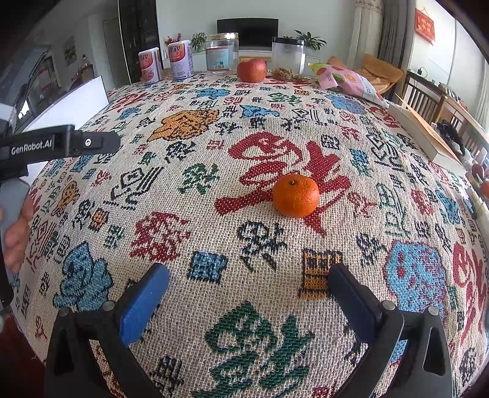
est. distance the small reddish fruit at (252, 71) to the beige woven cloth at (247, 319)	430 millimetres
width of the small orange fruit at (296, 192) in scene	33 millimetres
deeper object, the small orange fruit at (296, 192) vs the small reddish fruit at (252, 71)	the small reddish fruit
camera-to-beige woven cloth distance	94 millimetres
